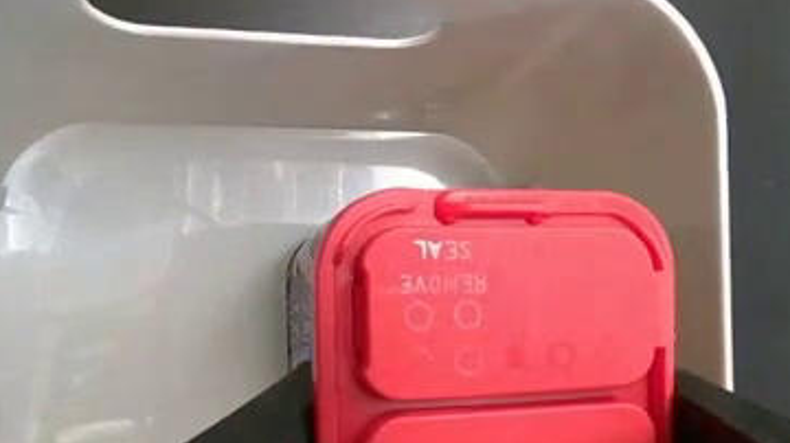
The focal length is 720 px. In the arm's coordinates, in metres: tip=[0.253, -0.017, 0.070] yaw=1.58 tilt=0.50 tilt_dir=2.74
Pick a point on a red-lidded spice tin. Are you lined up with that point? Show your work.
Red-lidded spice tin: at (494, 400)
Spot straight below the gripper: (506, 395)
Gap right in the picture ≈ -0.010 m
Gap up in the picture ≈ 0.002 m
Picture right, in the arm's axes = (cos(yaw), sin(yaw)) = (cos(1.58), sin(1.58)) = (-0.009, 1.000)
Picture up, in the arm's axes = (-sin(yaw), cos(yaw)) = (-1.000, -0.009)
Move = gap right × picture right + gap up × picture up = -0.010 × (-0.009, 1.000) + 0.002 × (-1.000, -0.009) = (-0.002, -0.010) m
New position = tip + move = (0.253, -0.017) + (-0.002, -0.010) = (0.251, -0.027) m
Distance to move = √((-0.002)² + (-0.010)²) = 0.010 m
Lined up (within 0.02 m)? 0.010 < 0.02, so yes
